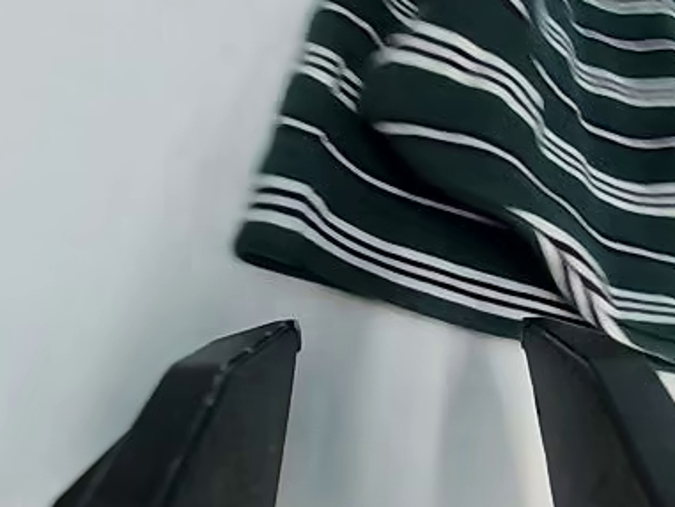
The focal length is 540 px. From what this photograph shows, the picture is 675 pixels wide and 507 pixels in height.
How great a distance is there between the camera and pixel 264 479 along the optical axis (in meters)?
0.08

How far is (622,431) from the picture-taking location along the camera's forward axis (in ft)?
0.18

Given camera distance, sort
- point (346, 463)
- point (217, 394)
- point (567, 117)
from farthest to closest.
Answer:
point (567, 117) → point (346, 463) → point (217, 394)

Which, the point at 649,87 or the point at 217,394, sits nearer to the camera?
the point at 217,394

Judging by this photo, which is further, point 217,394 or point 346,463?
point 346,463

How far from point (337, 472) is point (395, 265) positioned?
0.05m

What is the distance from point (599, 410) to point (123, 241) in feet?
0.32

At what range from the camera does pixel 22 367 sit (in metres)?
0.11

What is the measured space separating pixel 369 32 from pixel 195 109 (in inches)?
2.03

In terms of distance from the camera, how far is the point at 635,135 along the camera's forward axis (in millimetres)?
165

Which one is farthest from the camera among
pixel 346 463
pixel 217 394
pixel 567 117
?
pixel 567 117

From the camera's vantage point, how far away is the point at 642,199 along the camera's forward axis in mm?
149

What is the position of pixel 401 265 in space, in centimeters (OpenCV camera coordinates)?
(1.5, 0.3, 12.4)

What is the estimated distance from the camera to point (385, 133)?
0.428 feet

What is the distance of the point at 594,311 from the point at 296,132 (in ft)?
0.27

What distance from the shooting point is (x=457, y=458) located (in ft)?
0.36

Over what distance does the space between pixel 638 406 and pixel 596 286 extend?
72mm

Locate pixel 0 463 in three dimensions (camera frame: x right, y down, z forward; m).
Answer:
(-0.059, 0.037, 0.098)

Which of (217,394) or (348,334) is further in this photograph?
(348,334)

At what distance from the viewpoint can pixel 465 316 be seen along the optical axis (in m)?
0.12

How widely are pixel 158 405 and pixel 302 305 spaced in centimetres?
5.6

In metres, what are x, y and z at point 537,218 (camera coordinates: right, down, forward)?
(0.046, -0.008, 0.123)

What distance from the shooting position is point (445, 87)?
0.13 m
